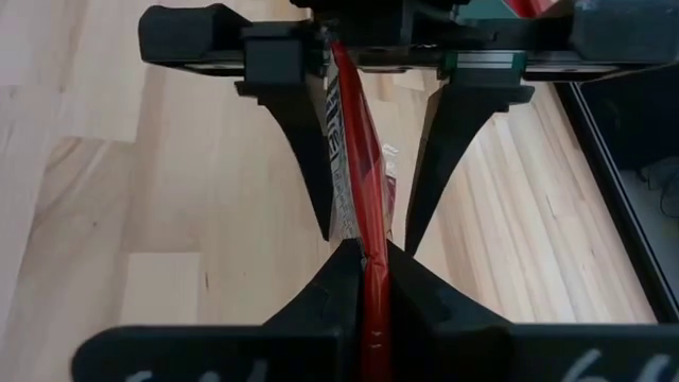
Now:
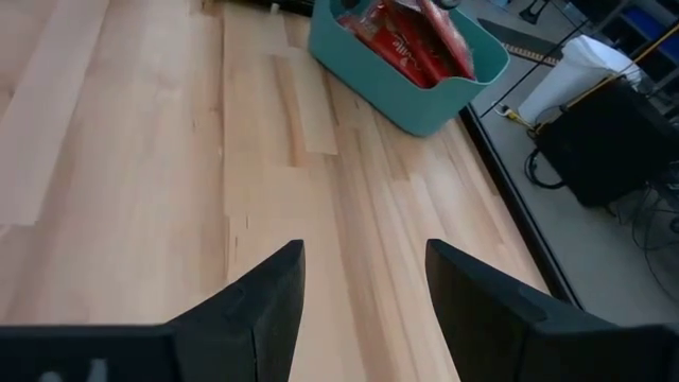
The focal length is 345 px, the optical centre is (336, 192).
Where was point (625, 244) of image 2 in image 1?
[652, 211]
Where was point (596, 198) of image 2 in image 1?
[632, 162]
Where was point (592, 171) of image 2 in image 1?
[633, 132]
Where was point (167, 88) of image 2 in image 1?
[248, 0]
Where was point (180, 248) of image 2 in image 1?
[280, 179]
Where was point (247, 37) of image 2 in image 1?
out of view
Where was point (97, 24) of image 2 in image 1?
out of view
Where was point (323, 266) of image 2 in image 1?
hidden
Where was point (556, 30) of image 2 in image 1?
out of view
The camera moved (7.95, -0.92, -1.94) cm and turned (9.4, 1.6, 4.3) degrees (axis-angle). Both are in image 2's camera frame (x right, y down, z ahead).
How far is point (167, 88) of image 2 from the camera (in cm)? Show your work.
In image 1: (248, 0)
Lens distortion: small
Without the rotation = (248, 0) rotated by (-9.4, -1.6, -4.3) degrees = (233, 74)
Parallax in x = 233 - 167 = 66 px
Pixels from centre = 233 - 336 = -103 px
Depth = (focal length * move right - pixels from centre * move ahead) / parallax = (345 * 7.95 - (-103) * (-1.94)) / 66 = (2742.75 - 199.82) / 66 = 2542.93 / 66 = 38.5 cm
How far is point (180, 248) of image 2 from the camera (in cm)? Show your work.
In image 1: (280, 179)
Lens distortion: small
Without the rotation = (280, 179) rotated by (-9.4, -1.6, -4.3) degrees = (271, 241)
Parallax in x = 271 - 180 = 91 px
Pixels from centre = 271 - 336 = -65 px
Depth = (focal length * move right - pixels from centre * move ahead) / parallax = (345 * 7.95 - (-65) * (-1.94)) / 91 = (2742.75 - 126.1) / 91 = 2616.65 / 91 = 28.8 cm
